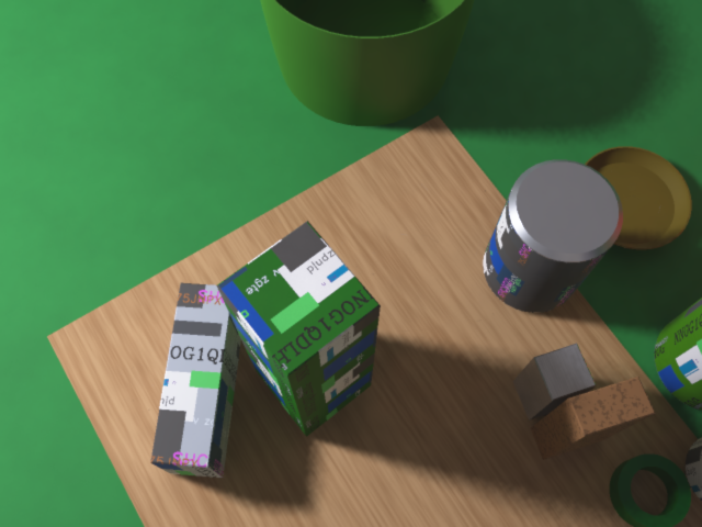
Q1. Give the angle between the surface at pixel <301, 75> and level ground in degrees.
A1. 85 deg

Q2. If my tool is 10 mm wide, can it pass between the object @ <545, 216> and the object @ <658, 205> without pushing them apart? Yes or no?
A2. yes

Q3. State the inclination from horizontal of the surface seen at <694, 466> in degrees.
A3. 90 deg

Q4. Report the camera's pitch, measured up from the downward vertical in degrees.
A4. 22 deg

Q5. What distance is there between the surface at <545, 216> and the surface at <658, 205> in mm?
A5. 174 mm

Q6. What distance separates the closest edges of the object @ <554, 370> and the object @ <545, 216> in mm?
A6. 42 mm

